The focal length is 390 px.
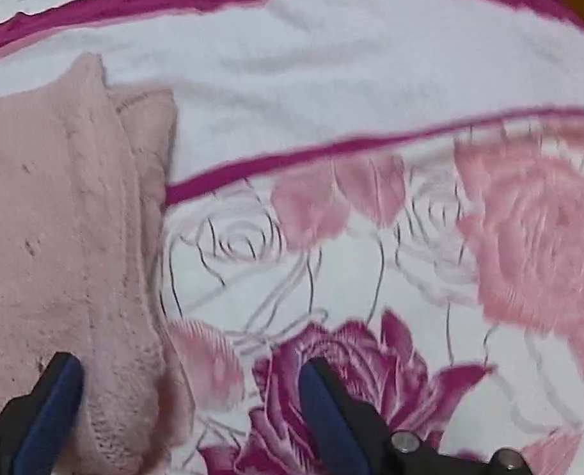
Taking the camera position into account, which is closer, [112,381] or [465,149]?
[112,381]

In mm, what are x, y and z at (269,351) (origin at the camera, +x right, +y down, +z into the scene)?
(-7, 38, 128)

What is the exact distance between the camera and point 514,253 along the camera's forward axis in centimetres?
14.6

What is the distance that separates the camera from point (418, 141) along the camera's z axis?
0.183 meters

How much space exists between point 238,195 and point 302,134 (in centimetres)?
4.8

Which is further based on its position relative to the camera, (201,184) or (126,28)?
(126,28)

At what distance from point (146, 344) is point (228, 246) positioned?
5.4 centimetres

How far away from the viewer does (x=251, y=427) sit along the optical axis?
113 millimetres

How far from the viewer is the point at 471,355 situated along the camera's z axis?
124 mm

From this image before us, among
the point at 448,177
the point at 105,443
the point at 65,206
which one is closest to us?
the point at 105,443

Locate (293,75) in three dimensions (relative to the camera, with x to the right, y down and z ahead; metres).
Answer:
(0.005, -0.095, 0.218)

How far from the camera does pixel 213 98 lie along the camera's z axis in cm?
20.8

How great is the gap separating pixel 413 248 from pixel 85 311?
0.124 m

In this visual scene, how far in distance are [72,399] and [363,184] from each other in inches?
5.51

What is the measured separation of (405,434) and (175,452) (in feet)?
0.233

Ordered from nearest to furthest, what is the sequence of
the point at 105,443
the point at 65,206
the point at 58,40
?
the point at 105,443, the point at 65,206, the point at 58,40

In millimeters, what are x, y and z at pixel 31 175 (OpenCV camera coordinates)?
(-122, -32, 155)

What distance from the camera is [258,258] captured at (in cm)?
15.1

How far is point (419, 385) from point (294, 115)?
0.141 m

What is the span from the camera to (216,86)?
214 millimetres

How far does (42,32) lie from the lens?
0.253 m

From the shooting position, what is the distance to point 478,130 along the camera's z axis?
186mm

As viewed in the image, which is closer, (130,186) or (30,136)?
(130,186)
